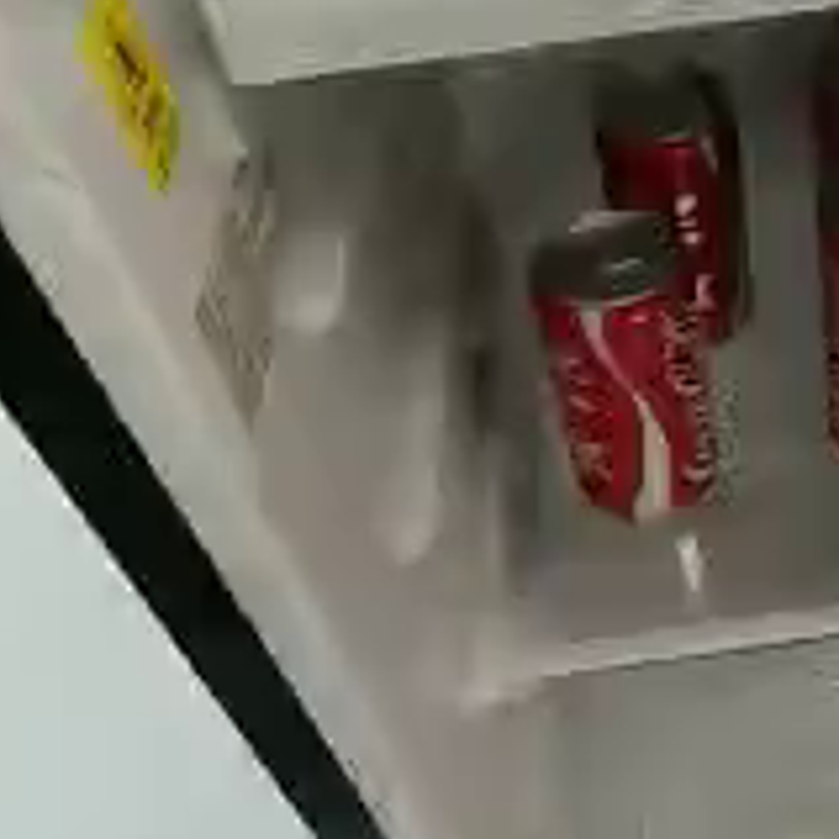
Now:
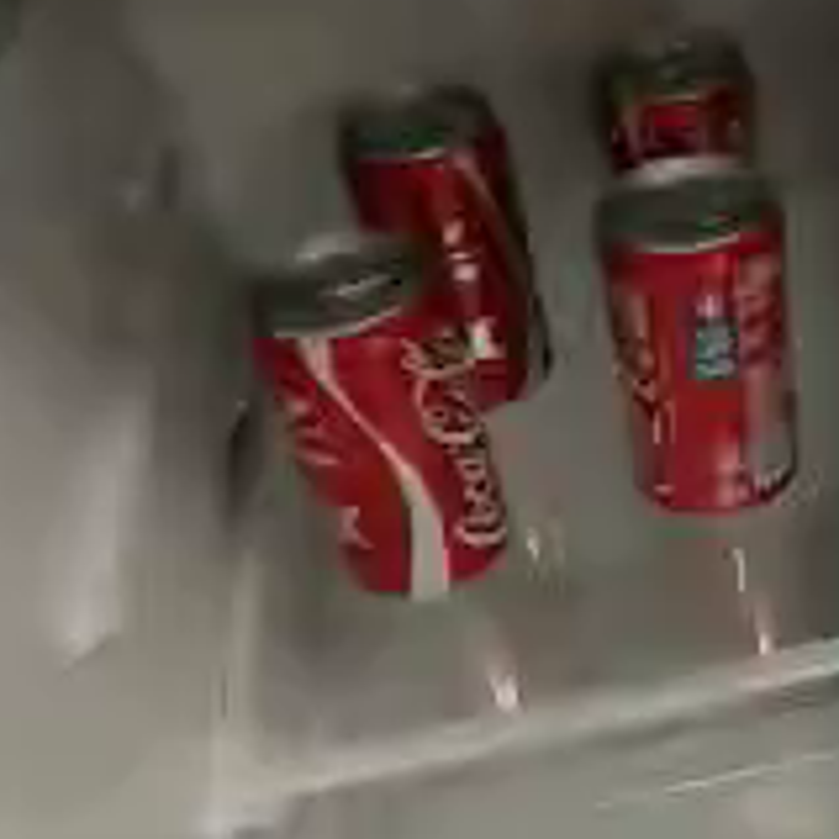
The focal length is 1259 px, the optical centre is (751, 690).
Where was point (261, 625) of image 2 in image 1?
[507, 532]
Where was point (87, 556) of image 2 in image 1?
[415, 483]
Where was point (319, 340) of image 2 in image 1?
[595, 309]
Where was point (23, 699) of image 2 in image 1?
[385, 597]
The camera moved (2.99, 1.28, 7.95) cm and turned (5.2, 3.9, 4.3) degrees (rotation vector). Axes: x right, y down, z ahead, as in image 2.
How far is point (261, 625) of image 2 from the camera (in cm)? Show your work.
In image 1: (507, 532)
Lens distortion: small
With the camera's turn undone = (507, 532) rotated by (-5.2, -3.9, -4.3) degrees = (412, 668)
Shift in x = 412 - 261 = 151 px
Pixels from centre = 412 - 751 = -339 px
Depth = (focal length * move right - pixels from centre * move ahead) / shift = (1259 * 2.99 - (-339) * 7.95) / 151 = (3764.41 - (-2695.05)) / 151 = 6459.46 / 151 = 42.8 cm
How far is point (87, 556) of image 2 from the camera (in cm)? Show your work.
In image 1: (415, 483)
Lens distortion: small
With the camera's turn undone = (415, 483) rotated by (-5.2, -3.9, -4.3) degrees = (315, 625)
Shift in x = 315 - 87 = 228 px
Pixels from centre = 315 - 751 = -436 px
Depth = (focal length * move right - pixels from centre * move ahead) / shift = (1259 * 2.99 - (-436) * 7.95) / 228 = (3764.41 - (-3466.2)) / 228 = 7230.61 / 228 = 31.7 cm
